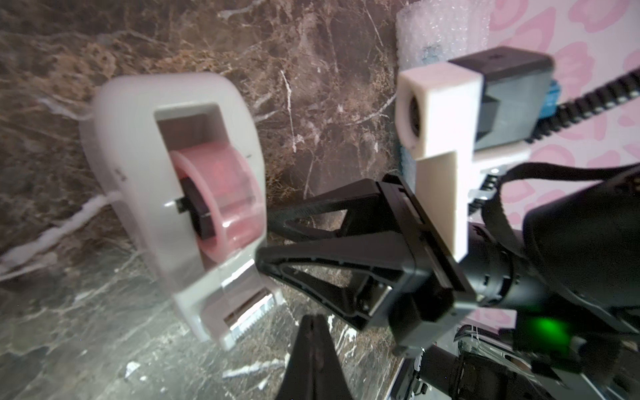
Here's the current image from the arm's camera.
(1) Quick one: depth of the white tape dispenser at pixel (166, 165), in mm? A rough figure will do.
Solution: around 75 millimeters
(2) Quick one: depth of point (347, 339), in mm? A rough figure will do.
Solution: around 261 millimeters
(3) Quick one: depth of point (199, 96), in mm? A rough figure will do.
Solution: around 81 millimeters
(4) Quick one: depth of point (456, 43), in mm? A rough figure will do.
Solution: around 249 millimeters
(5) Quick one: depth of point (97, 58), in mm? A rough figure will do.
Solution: around 96 millimeters
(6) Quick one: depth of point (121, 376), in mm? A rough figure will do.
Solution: around 112 millimeters
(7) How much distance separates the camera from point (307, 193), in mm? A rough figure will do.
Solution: around 193 millimeters
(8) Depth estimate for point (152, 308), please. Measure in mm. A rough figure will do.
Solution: around 118 millimeters
